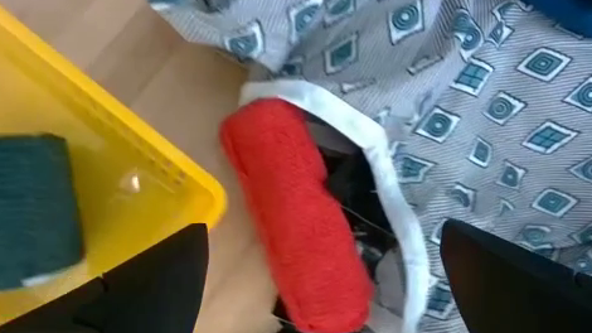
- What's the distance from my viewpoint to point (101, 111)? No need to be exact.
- 6 inches
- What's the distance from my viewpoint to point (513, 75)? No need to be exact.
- 8 inches
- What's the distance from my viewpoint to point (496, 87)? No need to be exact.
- 8 inches
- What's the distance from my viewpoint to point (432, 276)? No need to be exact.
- 7 inches
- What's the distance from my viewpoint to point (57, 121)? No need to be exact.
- 7 inches
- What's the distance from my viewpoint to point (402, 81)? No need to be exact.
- 6 inches
